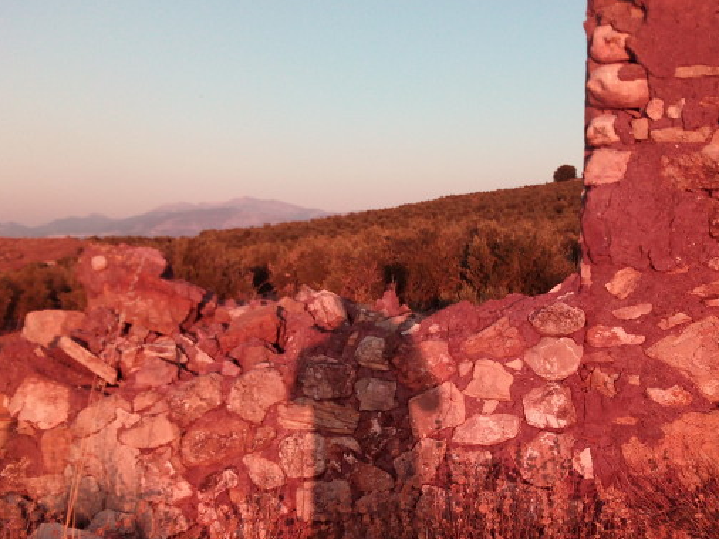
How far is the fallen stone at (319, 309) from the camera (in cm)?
437.9
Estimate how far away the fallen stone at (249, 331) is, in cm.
420.3
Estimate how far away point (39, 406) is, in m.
3.809
